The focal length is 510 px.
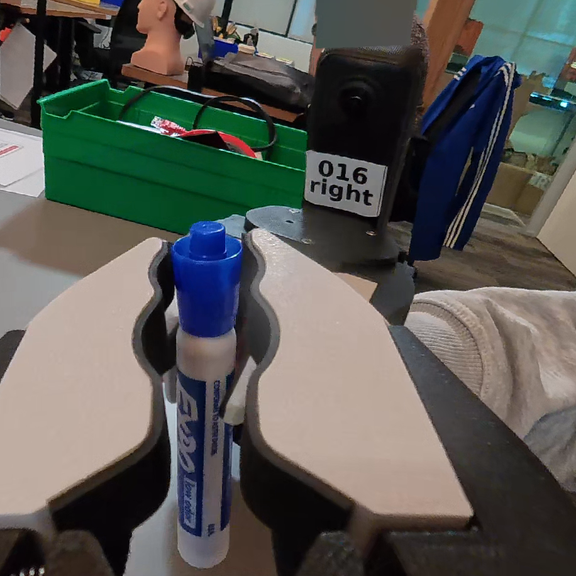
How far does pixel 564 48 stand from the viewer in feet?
16.767

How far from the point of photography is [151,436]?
0.071 meters

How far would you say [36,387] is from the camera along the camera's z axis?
76 mm

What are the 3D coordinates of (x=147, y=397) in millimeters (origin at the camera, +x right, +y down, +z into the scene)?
(-23, 17, 78)

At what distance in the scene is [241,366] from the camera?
0.473 ft

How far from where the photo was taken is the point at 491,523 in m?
0.067

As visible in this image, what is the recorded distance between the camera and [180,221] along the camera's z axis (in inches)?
20.46

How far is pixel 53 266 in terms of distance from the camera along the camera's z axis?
400mm

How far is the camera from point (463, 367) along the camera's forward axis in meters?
0.320

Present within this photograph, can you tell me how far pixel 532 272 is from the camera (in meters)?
3.250

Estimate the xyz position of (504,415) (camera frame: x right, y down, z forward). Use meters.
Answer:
(0.123, 0.075, 0.326)

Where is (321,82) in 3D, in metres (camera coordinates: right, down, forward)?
(0.012, -0.090, 0.224)
